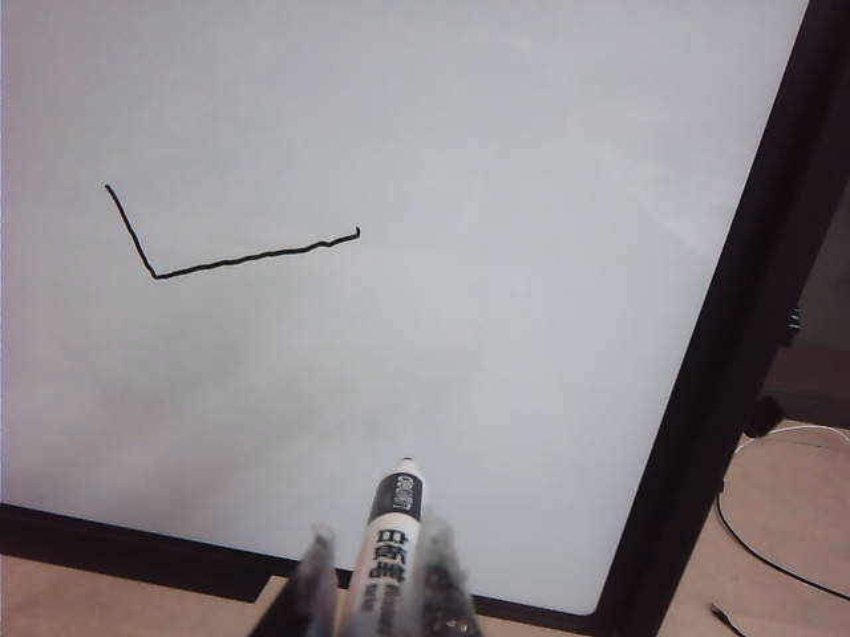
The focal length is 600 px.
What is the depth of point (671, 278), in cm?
29.8
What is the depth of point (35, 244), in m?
0.328
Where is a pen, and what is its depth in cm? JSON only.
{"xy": [396, 531], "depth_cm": 10.2}
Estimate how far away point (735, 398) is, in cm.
30.5
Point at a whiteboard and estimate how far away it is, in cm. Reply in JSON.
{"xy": [466, 201], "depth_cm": 29.4}
